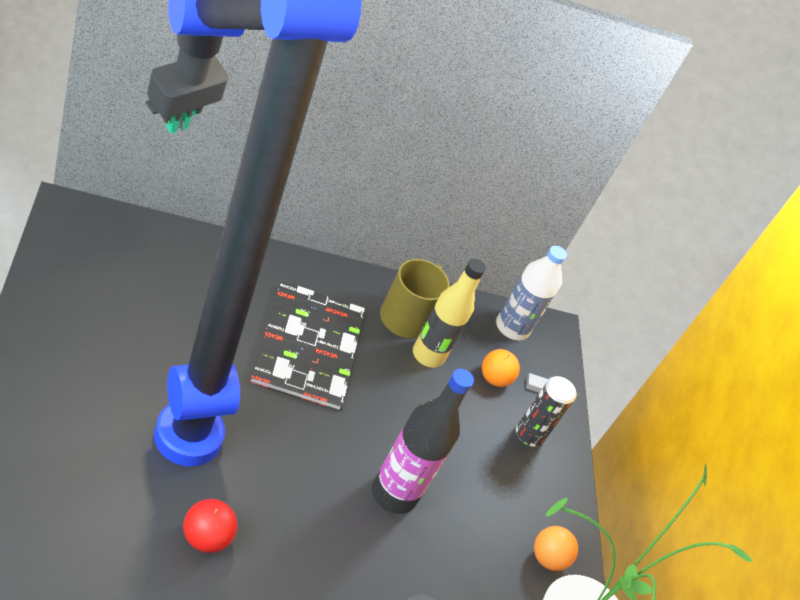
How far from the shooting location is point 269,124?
1277 mm

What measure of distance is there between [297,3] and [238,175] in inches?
10.34

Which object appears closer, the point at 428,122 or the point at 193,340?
the point at 193,340

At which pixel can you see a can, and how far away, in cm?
(545, 411), 185.2 cm

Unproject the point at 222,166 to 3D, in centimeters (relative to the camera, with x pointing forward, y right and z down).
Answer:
(221.4, -34.2, -25.7)

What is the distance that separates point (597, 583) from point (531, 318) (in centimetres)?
54.0

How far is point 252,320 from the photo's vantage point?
1.908 m

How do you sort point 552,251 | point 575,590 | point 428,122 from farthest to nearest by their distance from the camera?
point 428,122
point 552,251
point 575,590

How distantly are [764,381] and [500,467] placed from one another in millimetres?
458

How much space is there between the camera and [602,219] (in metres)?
3.593

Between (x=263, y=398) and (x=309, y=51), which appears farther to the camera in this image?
(x=263, y=398)

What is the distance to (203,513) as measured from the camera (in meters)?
1.573

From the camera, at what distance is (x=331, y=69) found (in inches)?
80.28

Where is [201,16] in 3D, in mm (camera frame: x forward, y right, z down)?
(1416, -244, -349)

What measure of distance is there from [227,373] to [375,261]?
33.53 inches

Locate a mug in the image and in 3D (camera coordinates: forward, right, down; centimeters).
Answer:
(407, 306), at (193.8, 1.3, 1.1)

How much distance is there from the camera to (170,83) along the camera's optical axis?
155.4cm

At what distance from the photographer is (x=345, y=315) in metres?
1.965

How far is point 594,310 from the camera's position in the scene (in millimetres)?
3307
